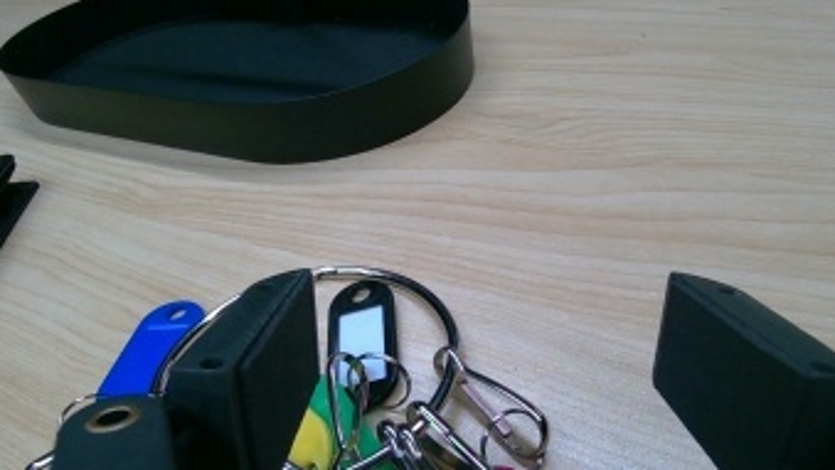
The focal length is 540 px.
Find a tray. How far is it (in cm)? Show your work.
Position in the image: (254, 67)
Edges: (8, 78), (471, 78)
Apparent size = 471 − 8 = 463 px
Physical size ≈ 24.3 cm
Depth = focal length × physical size / apparent size = 540 × 24.3 / 463 = 28.3 cm
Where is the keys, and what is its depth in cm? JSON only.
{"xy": [415, 436], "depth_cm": 12.7}
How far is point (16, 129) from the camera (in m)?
0.299
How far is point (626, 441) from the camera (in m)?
0.132
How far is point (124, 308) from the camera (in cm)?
18.7
